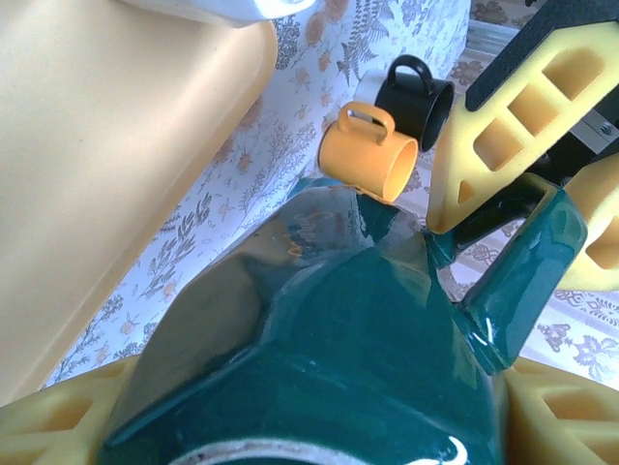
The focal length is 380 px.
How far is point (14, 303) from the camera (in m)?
0.231
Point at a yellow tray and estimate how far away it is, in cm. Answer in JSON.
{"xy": [123, 96], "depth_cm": 23.0}
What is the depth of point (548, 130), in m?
0.096
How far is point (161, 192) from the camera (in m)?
0.284
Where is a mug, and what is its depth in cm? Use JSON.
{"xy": [364, 154], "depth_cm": 42.3}
